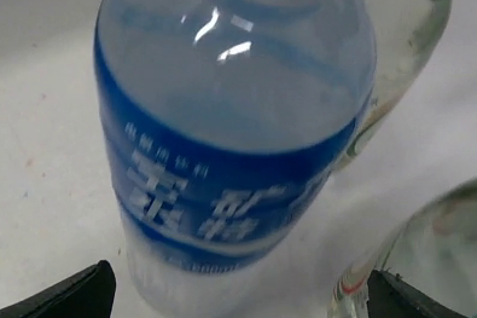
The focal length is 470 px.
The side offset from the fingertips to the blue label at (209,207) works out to 4 millimetres left.
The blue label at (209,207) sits 101 millimetres from the camera.
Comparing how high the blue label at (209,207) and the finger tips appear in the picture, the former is higher.
